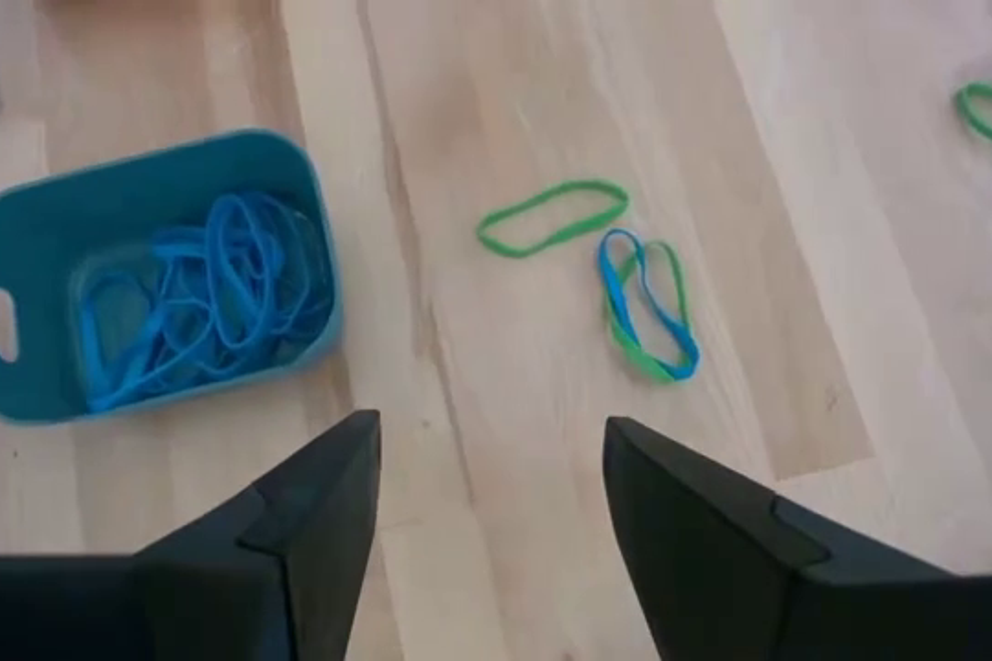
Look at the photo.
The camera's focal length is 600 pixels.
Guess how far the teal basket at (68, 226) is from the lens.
27.8 centimeters
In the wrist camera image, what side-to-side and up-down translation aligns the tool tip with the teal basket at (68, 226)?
18.6 centimeters to the left, 0.5 centimeters up
